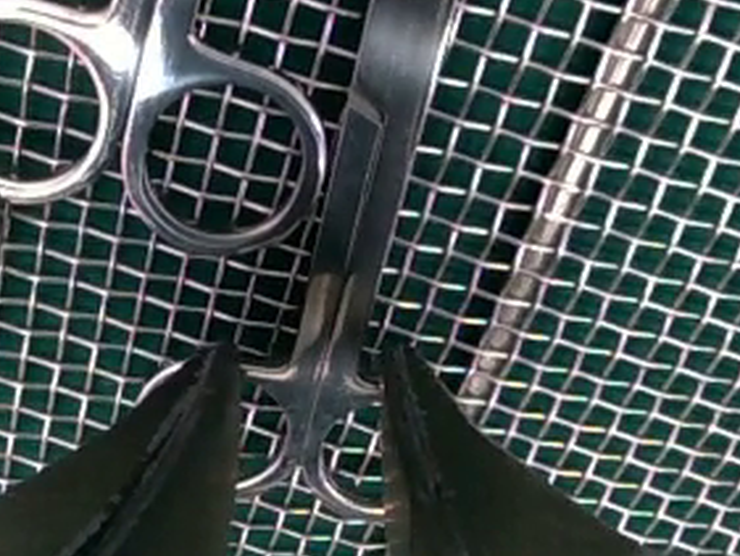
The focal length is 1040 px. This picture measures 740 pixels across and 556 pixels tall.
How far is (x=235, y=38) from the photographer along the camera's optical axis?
0.429 feet

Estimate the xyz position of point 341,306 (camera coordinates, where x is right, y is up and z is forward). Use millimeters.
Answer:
(-4, -4, 151)

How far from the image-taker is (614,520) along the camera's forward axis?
180 millimetres

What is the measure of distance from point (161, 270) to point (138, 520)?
0.069 meters

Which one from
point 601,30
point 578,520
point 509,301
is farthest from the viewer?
point 509,301

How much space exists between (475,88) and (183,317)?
0.178 feet

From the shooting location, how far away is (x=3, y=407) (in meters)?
0.159

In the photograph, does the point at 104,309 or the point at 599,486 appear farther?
the point at 599,486

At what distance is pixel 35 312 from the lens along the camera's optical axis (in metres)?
0.151

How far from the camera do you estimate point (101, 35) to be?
12.6 centimetres

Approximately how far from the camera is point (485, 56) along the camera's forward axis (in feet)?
0.437

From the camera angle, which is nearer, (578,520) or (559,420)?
(578,520)

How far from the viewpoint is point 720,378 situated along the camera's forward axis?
16.3 centimetres

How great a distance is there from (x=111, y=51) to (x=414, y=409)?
0.058 m

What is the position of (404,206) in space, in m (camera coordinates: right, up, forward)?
(0.005, 0.010, 0.145)

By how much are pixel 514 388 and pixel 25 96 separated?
8.5 cm

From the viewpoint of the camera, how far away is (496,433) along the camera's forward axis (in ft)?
0.545

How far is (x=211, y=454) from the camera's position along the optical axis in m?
0.112

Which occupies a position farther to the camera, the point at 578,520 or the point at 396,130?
the point at 396,130

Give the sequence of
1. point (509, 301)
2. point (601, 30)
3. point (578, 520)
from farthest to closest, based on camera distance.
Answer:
point (509, 301)
point (601, 30)
point (578, 520)

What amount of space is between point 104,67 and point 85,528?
2.62 inches

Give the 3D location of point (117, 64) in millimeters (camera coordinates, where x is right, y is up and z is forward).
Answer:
(-32, 27, 128)
